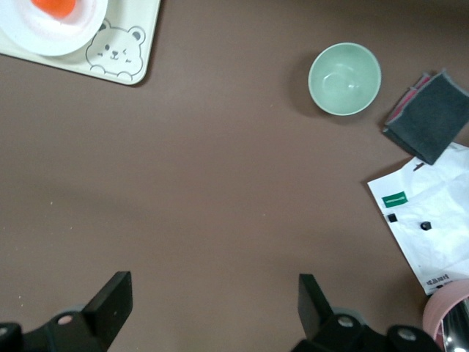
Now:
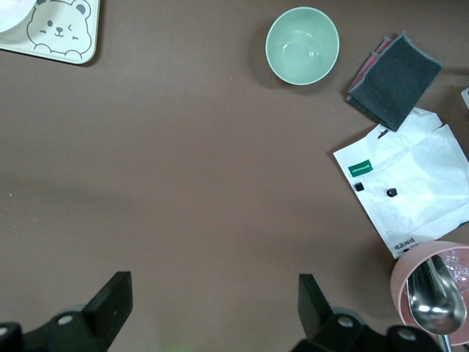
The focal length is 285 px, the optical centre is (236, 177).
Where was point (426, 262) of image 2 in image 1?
[463, 302]
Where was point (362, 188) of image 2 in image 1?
[395, 220]
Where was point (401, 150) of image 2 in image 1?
[436, 184]
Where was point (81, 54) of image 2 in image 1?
[132, 76]
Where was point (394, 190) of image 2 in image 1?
[428, 223]
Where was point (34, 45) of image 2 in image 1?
[91, 66]
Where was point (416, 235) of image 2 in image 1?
[451, 271]
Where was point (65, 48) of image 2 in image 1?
[118, 70]
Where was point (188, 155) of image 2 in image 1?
[224, 176]
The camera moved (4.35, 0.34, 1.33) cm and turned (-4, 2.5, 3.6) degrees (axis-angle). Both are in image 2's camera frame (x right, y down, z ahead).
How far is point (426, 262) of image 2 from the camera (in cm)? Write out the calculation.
Same point in image 1: (463, 302)
Lens distortion: small
Corrected for the turn = (463, 302) rotated by (4, -2.5, -3.6) degrees = (444, 262)
Shift in x = 444 - 426 = 18 px
Pixels from centre = 444 - 236 = 208 px
Depth = (focal length × move right - pixels from centre × move ahead) / shift = (285 × 4.35 - 208 × 1.33) / 18 = (1239.75 - 276.64) / 18 = 963.11 / 18 = 53.5 cm
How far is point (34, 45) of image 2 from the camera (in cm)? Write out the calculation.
Same point in image 1: (91, 66)
Lens distortion: small
Corrected for the turn = (91, 66) rotated by (4, -2.5, -3.6) degrees = (63, 50)
Shift in x = 63 - 34 = 29 px
Pixels from centre = 63 - 236 = -173 px
Depth = (focal length × move right - pixels from centre × move ahead) / shift = (285 × 4.35 - (-173) × 1.33) / 29 = (1239.75 - (-230.09)) / 29 = 1469.84 / 29 = 50.7 cm
